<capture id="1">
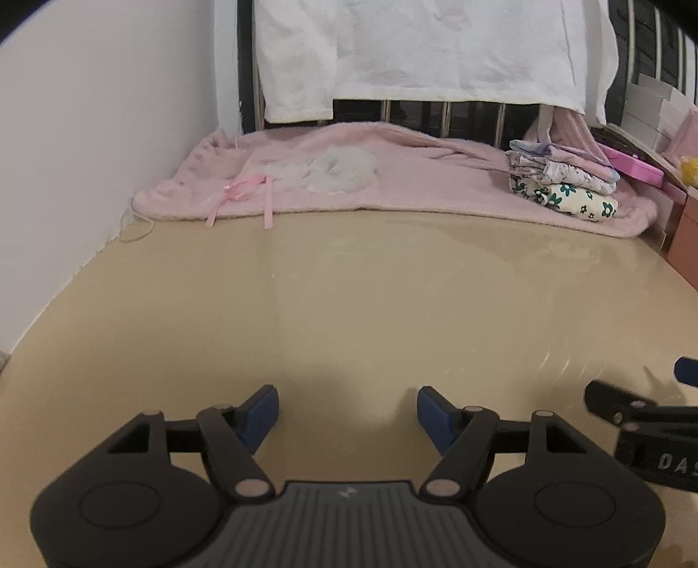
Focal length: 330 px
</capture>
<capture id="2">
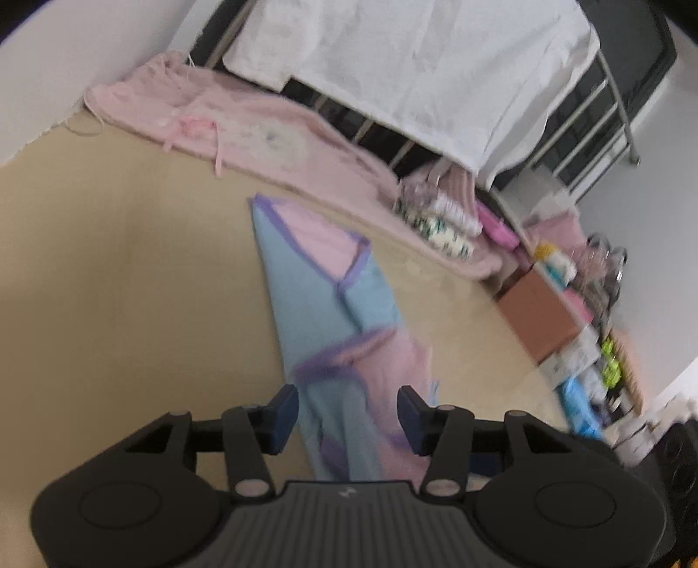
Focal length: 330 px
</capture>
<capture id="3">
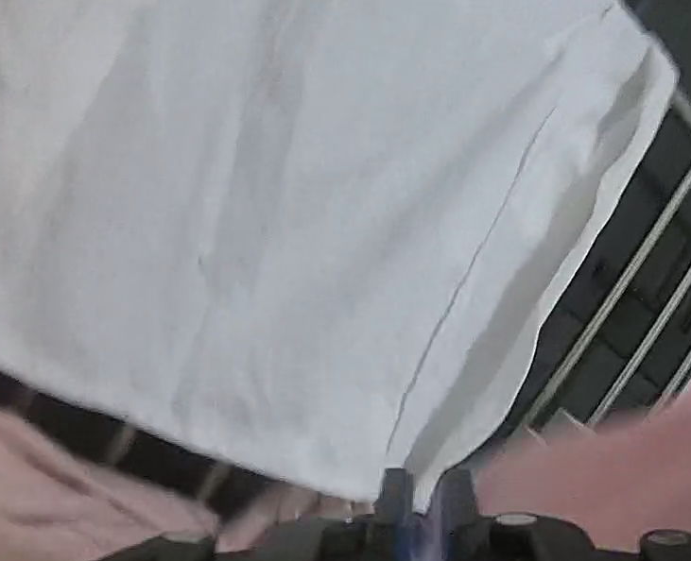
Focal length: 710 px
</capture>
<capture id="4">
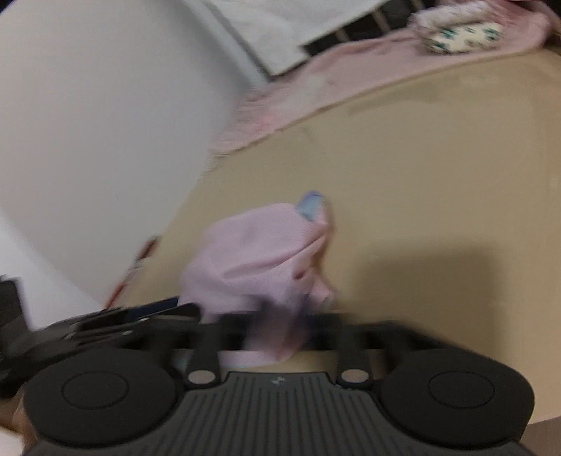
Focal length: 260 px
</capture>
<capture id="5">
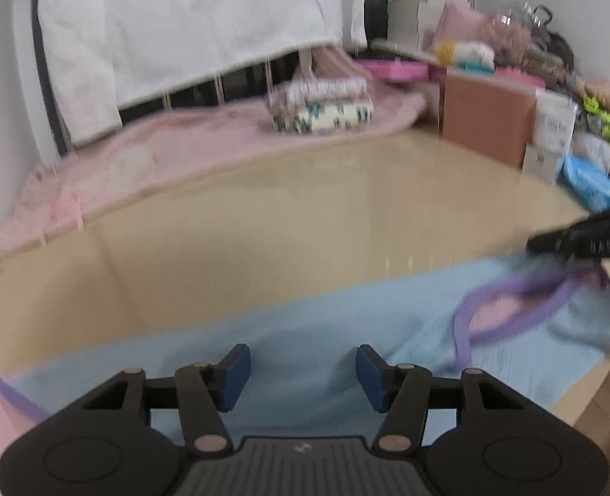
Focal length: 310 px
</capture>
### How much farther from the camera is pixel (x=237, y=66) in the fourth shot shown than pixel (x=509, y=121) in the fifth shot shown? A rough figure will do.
42 centimetres

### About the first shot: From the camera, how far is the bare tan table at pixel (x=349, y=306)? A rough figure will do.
23 centimetres

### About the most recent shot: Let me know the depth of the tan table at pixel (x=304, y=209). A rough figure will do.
33 centimetres

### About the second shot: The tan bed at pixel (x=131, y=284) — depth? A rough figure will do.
17 centimetres

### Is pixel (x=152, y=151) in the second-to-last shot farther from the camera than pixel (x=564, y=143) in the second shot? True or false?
false

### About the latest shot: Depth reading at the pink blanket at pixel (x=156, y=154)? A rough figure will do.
48 centimetres

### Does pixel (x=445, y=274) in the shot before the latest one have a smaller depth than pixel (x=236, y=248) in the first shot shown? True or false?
true

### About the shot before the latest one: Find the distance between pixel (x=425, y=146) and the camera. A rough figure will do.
22 centimetres

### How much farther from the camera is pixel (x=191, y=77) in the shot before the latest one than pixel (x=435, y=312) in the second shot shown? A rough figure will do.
21 centimetres

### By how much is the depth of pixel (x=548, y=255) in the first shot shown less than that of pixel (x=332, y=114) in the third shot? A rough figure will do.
38 centimetres

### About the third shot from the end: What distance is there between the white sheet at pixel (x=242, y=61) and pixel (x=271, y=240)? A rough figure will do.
18 centimetres

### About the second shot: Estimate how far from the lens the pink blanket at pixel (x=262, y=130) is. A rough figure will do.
44 centimetres

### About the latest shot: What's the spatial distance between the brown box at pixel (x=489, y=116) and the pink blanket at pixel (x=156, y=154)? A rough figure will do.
57 centimetres

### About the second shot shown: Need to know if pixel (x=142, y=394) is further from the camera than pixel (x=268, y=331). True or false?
false

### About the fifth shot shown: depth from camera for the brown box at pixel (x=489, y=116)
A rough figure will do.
43 centimetres

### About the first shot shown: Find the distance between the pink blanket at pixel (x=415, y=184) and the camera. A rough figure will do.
42 centimetres

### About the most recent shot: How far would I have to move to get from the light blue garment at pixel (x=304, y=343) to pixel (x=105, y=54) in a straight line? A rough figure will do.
69 centimetres

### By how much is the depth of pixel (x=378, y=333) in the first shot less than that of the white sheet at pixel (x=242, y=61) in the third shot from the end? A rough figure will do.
43 centimetres

